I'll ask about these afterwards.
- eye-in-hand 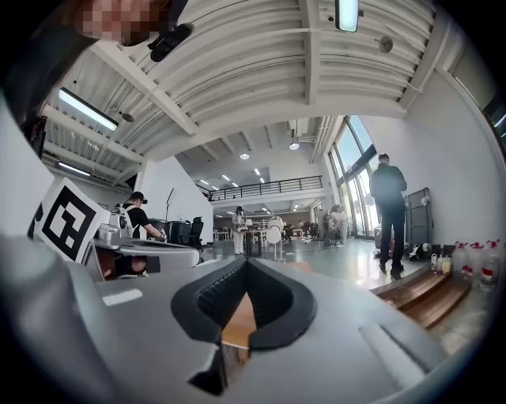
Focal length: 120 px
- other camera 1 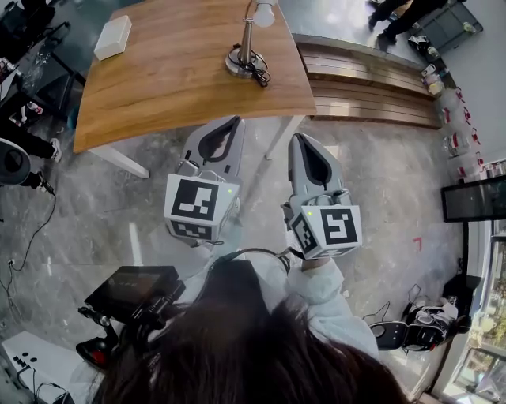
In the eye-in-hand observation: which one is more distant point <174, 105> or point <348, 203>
point <348, 203>
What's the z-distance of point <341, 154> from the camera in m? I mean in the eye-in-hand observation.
4.42
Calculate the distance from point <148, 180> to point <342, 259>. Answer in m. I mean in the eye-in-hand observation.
4.81
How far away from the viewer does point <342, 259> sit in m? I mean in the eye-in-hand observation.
2.14
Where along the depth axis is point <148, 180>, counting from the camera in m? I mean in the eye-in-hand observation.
2.28
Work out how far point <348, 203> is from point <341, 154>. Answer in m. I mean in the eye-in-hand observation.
2.22
